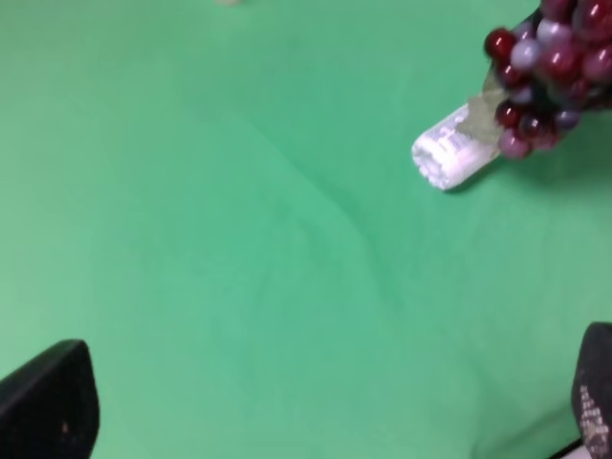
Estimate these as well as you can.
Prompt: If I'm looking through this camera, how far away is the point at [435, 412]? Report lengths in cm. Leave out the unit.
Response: 44.2

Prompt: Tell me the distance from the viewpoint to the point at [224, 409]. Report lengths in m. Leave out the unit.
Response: 0.445

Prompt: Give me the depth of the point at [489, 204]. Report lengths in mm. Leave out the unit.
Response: 485

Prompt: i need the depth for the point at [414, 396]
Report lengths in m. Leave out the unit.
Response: 0.445

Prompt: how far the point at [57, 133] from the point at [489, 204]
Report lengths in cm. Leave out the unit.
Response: 37.3

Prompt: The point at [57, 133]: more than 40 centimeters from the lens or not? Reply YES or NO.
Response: YES

